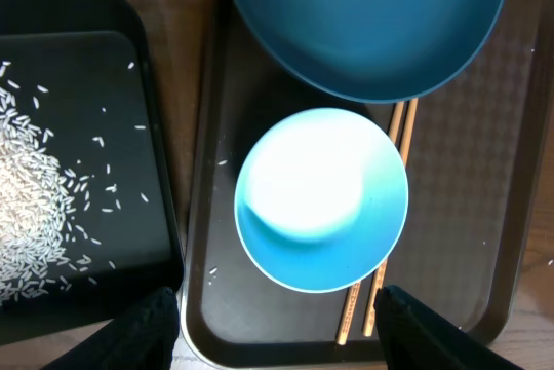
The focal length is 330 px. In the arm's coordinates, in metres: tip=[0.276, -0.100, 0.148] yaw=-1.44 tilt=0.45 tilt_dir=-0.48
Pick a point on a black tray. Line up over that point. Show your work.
Black tray: pixel (139, 256)
Going straight down, the gripper lands at: (216, 211)
Offset right in the image ~ -0.054 m
Offset up in the image ~ -0.030 m
Image right, in the arm's axes = (cos(yaw), sin(yaw)) = (cos(-1.44), sin(-1.44)) = (0.130, -0.991)
Image up, in the arm's axes = (-sin(yaw), cos(yaw)) = (0.991, 0.130)
Move = offset right * image right + offset up * image up = -0.054 * (0.130, -0.991) + (-0.030) * (0.991, 0.130) = (-0.037, 0.050) m
New position = tip + move = (0.276, -0.100) + (-0.037, 0.050) = (0.239, -0.050) m
Distance to move = sqrt((-0.037)**2 + 0.050**2) = 0.062 m
Already lined up (within 0.02 m)? 0.062 >= 0.02, so no
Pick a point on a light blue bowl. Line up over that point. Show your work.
Light blue bowl: pixel (322, 200)
Going straight down, the gripper lands at: (216, 211)
Offset right in the image ~ 0.082 m
Offset up in the image ~ 0.006 m
Image right, in the arm's axes = (cos(yaw), sin(yaw)) = (cos(-1.44), sin(-1.44)) = (0.130, -0.991)
Image up, in the arm's axes = (-sin(yaw), cos(yaw)) = (0.991, 0.130)
Move = offset right * image right + offset up * image up = 0.082 * (0.130, -0.991) + 0.006 * (0.991, 0.130) = (0.017, -0.080) m
New position = tip + move = (0.276, -0.100) + (0.017, -0.080) = (0.293, -0.180) m
Distance to move = sqrt(0.017**2 + (-0.080)**2) = 0.082 m
Already lined up (within 0.02 m)? 0.082 >= 0.02, so no
